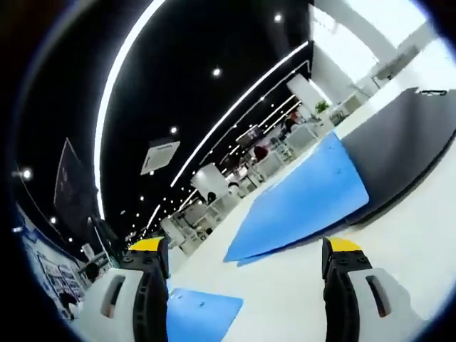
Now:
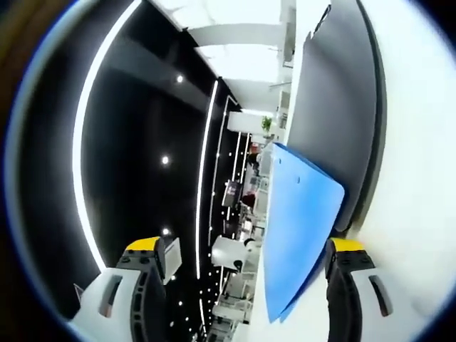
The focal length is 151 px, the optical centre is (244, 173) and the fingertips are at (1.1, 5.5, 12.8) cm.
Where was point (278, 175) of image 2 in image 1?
[318, 158]
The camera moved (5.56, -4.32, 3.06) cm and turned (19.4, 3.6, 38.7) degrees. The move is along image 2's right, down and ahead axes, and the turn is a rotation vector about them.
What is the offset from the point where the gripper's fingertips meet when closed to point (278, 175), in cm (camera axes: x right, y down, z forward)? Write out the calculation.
Match in image 1: (318, 158)
Lens distortion: too large to triangulate
Depth by eye ≈ 28.2 cm
Right of the camera = (x − centre x) × depth ÷ focal length = (278 − 244) × 28.2 ÷ 151 = 6.3 cm
Down from the camera = (y − centre y) × depth ÷ focal length = (175 − 173) × 28.2 ÷ 151 = 0.4 cm
Offset = (right, down, depth) − fingertips = (6.3, 0.4, 28.2) − (1.1, 5.5, 12.8) = (5.2, -5.1, 15.4) cm
Is that point where the fingertips would close? no
